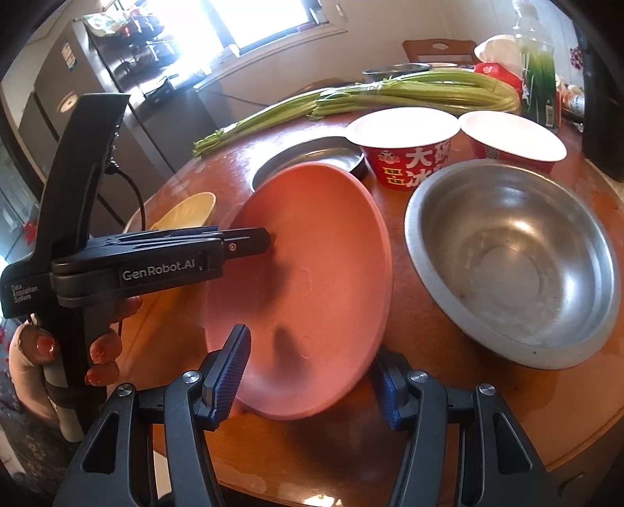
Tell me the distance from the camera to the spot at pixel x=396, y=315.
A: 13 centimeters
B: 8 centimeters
A: 13 centimeters
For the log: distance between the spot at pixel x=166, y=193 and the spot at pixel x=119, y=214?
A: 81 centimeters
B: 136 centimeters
A: 81 centimeters
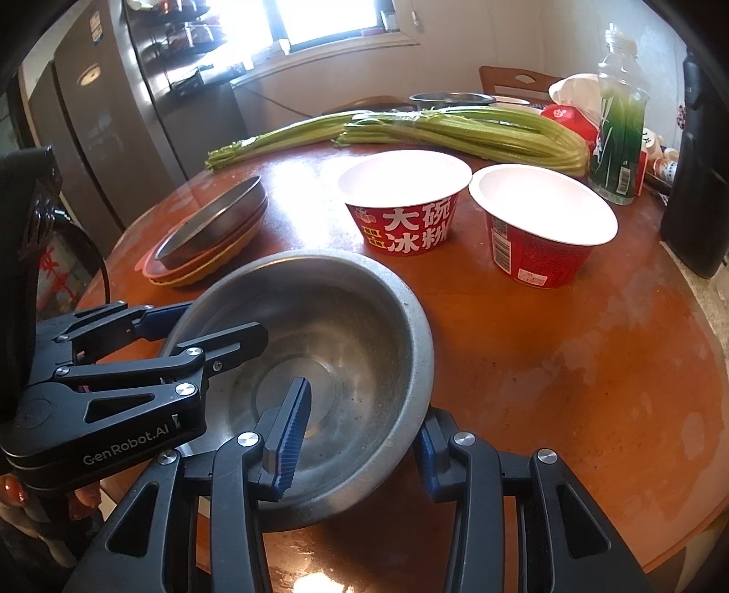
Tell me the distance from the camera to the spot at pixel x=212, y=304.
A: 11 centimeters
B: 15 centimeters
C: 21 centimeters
B: 15 centimeters
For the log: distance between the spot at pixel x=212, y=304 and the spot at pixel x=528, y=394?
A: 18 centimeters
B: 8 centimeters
A: 18 centimeters
